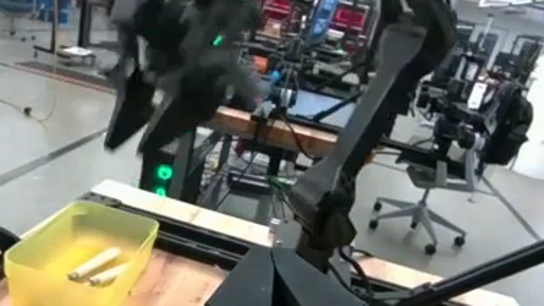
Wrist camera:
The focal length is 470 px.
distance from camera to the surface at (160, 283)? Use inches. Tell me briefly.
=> From the lens, the surface at (160, 283) is about 24.1 inches away.
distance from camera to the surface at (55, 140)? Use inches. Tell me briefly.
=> From the lens, the surface at (55, 140) is about 135.2 inches away.
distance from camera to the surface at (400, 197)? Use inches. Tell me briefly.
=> From the lens, the surface at (400, 197) is about 149.7 inches away.
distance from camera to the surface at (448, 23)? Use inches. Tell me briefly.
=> From the lens, the surface at (448, 23) is about 23.8 inches away.
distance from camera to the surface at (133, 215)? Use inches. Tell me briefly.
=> From the lens, the surface at (133, 215) is about 25.4 inches away.
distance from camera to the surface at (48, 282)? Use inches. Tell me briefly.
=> From the lens, the surface at (48, 282) is about 18.3 inches away.
